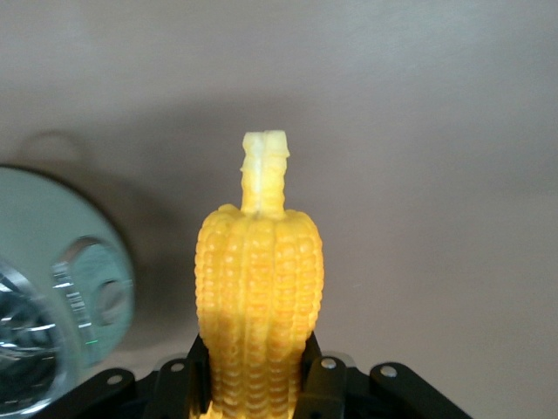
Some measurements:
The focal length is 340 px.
### Is pixel (85, 400) in front of pixel (168, 194), as seen from the camera?
Options: No | Yes
Yes

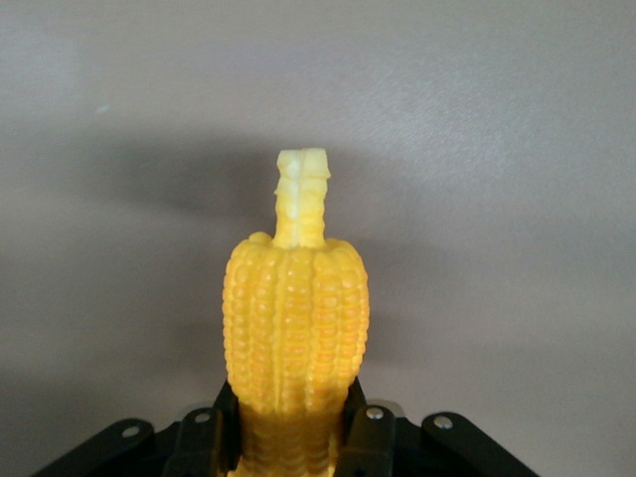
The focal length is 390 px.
### Is pixel (464, 458) in front of pixel (394, 213), as seen from the camera?
Options: Yes | No
Yes

